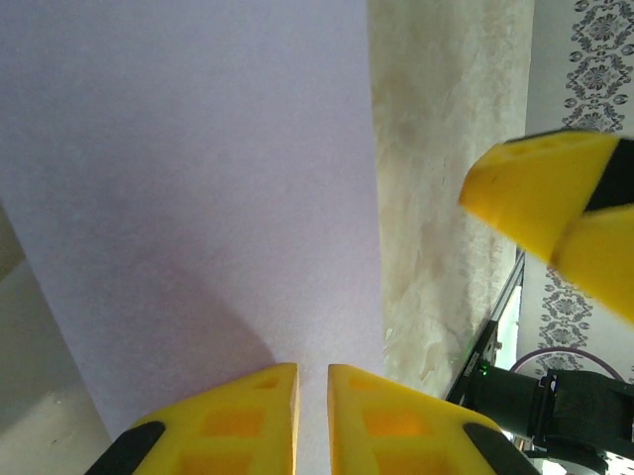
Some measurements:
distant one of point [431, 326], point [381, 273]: Point [431, 326]
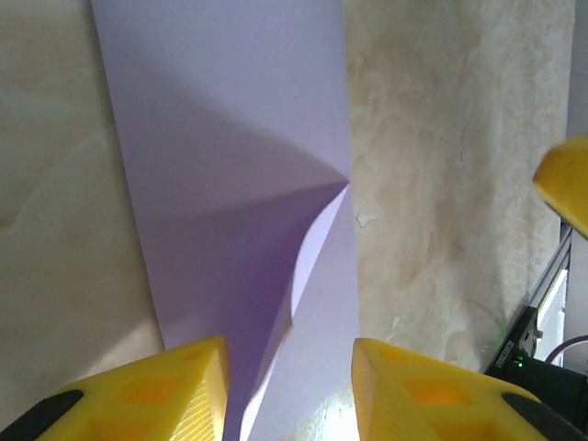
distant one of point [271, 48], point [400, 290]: Point [400, 290]
